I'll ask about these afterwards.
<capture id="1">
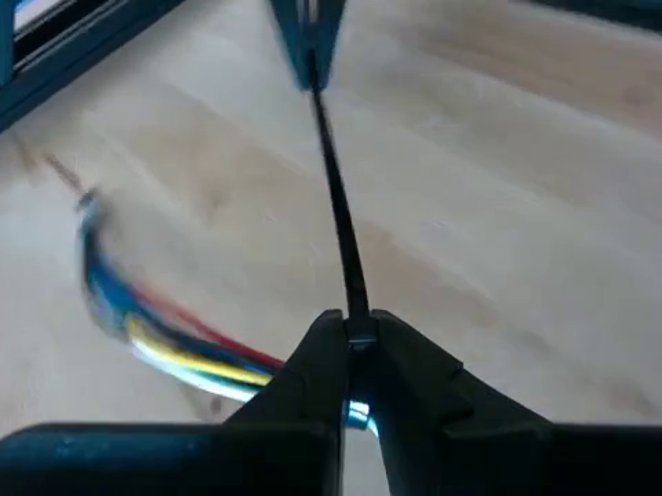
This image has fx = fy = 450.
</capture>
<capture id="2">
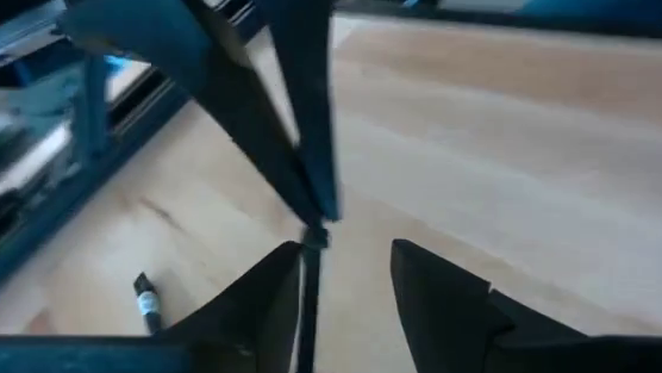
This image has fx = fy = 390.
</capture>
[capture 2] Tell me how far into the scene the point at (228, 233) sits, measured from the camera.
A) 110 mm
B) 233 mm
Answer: B) 233 mm
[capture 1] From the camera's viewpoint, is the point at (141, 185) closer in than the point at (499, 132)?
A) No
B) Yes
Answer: A) No
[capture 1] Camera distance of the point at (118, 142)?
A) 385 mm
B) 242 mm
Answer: B) 242 mm
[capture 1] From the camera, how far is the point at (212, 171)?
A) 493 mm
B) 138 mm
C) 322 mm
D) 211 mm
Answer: D) 211 mm
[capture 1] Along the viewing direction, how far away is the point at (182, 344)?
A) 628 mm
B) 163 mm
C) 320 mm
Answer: B) 163 mm
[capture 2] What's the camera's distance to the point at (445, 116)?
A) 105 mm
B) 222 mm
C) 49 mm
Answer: B) 222 mm
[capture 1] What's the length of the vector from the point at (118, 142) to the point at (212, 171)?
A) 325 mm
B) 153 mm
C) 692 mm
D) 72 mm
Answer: D) 72 mm
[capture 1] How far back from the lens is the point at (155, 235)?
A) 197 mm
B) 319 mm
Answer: A) 197 mm
